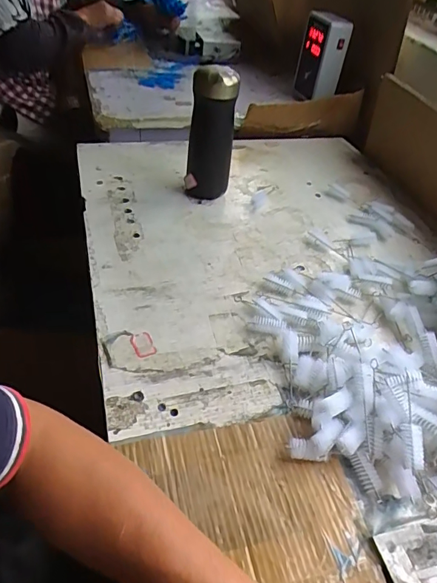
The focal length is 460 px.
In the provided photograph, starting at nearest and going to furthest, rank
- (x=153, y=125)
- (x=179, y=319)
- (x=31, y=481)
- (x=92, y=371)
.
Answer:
1. (x=31, y=481)
2. (x=179, y=319)
3. (x=92, y=371)
4. (x=153, y=125)

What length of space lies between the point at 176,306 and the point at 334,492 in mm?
286

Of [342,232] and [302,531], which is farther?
[342,232]

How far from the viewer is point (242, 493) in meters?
0.430

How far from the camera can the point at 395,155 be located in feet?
2.949

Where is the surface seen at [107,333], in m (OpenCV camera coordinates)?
(-0.136, 0.051, 0.556)

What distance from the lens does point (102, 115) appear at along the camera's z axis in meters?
1.006

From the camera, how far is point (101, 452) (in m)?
0.349

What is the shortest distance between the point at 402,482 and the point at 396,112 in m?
0.750

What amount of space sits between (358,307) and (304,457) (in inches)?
10.67

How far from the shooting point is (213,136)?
2.526 ft

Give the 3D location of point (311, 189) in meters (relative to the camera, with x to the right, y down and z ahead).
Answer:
(0.175, -0.192, 0.864)

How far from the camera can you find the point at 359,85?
1.104 m

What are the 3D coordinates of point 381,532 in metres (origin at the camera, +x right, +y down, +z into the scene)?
(0.145, 0.215, 0.408)

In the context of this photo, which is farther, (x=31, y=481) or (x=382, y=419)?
(x=382, y=419)

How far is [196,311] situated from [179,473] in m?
0.220

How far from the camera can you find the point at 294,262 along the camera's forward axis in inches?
27.40

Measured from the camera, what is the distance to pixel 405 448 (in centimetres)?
43.5

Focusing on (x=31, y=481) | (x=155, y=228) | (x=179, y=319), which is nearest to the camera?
(x=31, y=481)

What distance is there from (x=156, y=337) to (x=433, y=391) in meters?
0.316

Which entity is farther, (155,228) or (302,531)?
(155,228)

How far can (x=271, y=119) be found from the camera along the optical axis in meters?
1.050

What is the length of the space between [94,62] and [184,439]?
1.306m
